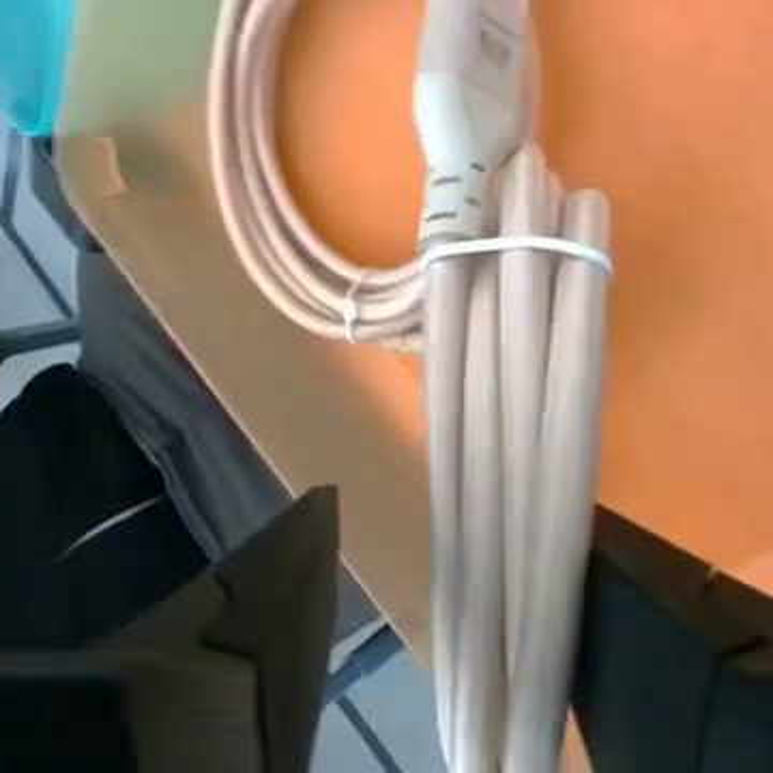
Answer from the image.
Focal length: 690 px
The teal plastic bin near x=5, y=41 is positioned to the gripper's left.
The distance between the lens and the teal plastic bin is 261mm.
The gripper's vertical error to the teal plastic bin, expressed in its own frame, is 88mm up.
